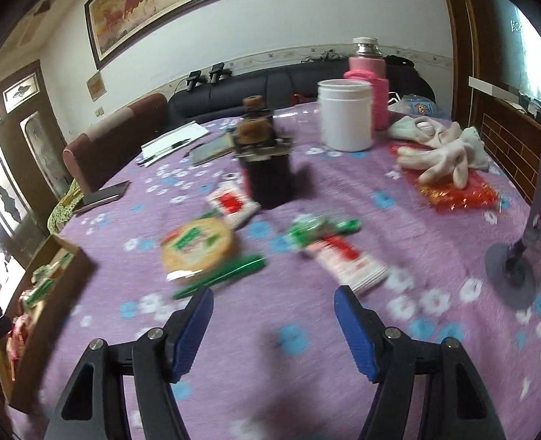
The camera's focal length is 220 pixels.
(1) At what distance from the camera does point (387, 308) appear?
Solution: approx. 0.136 meters
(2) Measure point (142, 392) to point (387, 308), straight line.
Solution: approx. 0.157 meters
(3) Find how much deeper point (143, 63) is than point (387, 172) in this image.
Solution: approx. 1.077 meters
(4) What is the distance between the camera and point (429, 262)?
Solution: approx. 0.148 meters
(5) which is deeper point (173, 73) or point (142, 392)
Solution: point (173, 73)
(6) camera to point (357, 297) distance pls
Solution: approx. 0.149 meters
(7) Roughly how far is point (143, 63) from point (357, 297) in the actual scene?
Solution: approx. 2.222 meters
